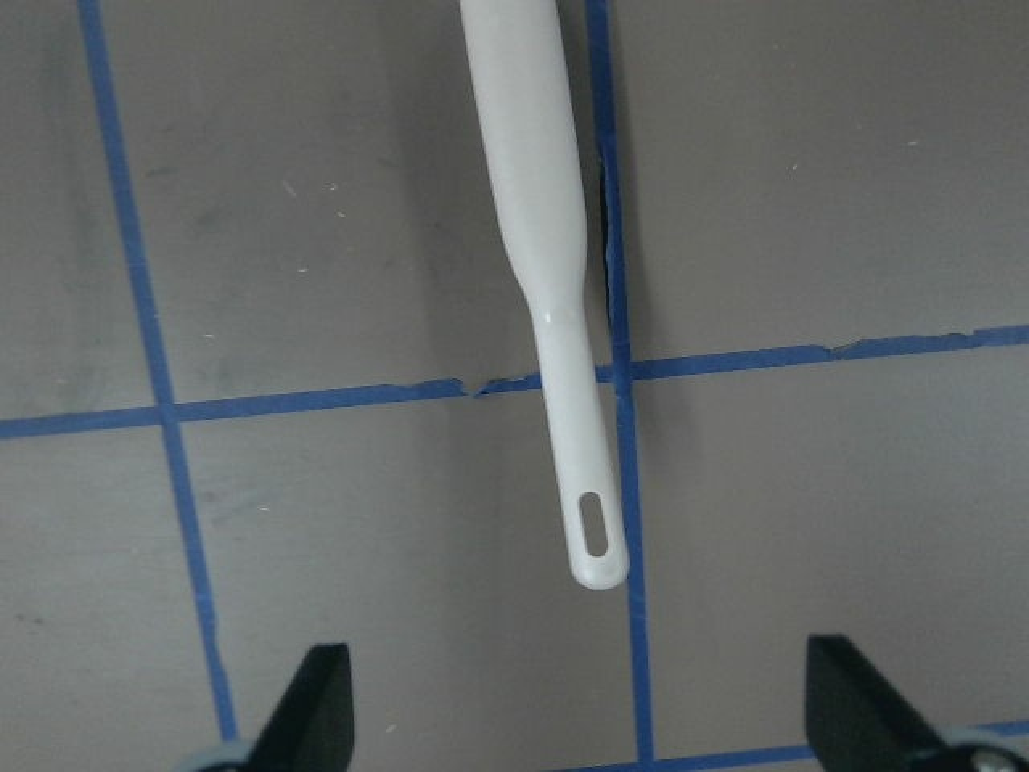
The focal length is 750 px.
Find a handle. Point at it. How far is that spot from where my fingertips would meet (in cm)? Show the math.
Where the fingertips would meet: at (573, 657), depth ≈ 16.0 cm
Handle: at (576, 435), depth ≈ 31.8 cm
Forward = object depth - fingertip depth = 31.8 - 16.0 = 15.8 cm
Right of the fingertips ≈ 1.3 cm
Down from the fingertips ≈ -3.8 cm
Total distance = √(forward² + right² + down²) = √(15.8² + 1.3² + (-3.8)²) = 16.3 cm
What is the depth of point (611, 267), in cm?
37.4
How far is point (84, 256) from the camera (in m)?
0.367
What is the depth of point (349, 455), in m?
0.393
